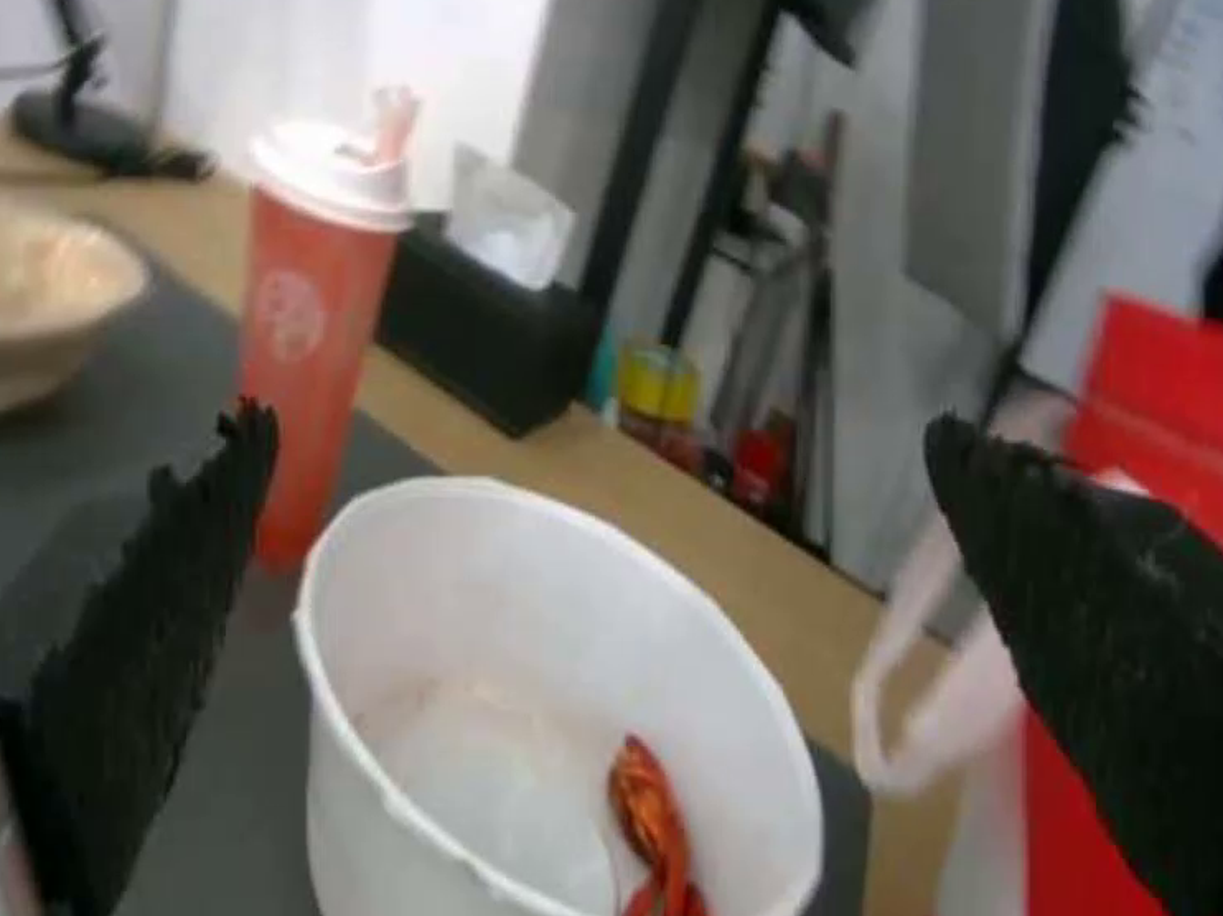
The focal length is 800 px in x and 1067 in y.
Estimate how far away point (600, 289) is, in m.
0.964
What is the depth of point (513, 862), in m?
0.391
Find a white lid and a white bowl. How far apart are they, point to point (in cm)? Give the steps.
White lid: at (320, 167), depth ≈ 41.0 cm
White bowl: at (490, 636), depth ≈ 45.7 cm
Offset in the image plane ≈ 20.7 cm
Depth offset = 45.7 − 41.0 = 4.7 cm
Straight-line distance = √(offset in the image plane² + depth offset²) = √(20.7² + 4.7²) = 21.2 cm
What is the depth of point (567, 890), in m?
0.389
